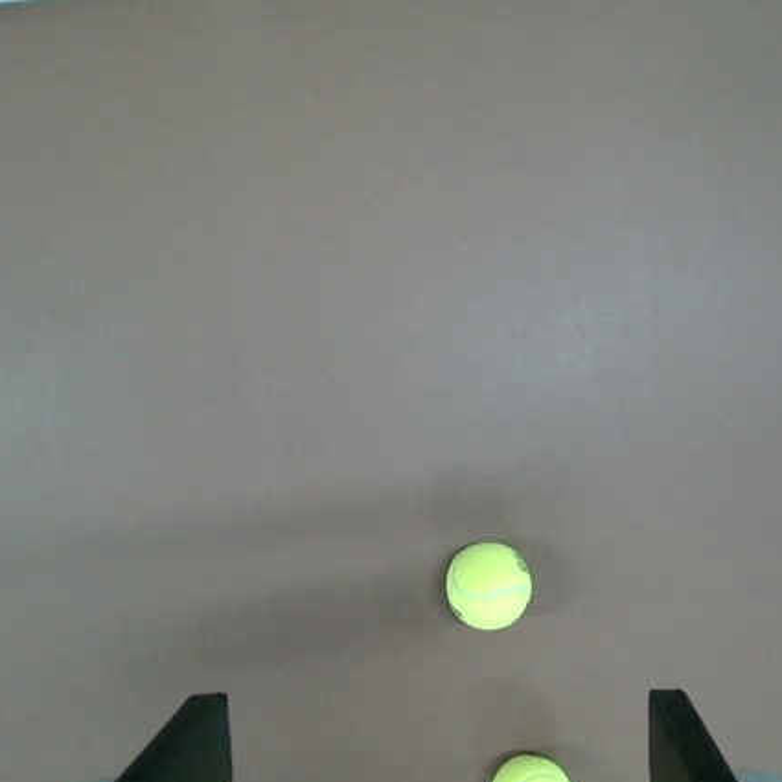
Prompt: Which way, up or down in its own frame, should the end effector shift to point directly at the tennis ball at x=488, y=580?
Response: Down.

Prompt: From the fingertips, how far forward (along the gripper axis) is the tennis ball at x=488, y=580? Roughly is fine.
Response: 0.37 m.

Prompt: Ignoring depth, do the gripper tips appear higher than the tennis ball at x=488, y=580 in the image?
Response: No.

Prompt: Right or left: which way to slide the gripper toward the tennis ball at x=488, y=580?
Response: Right.

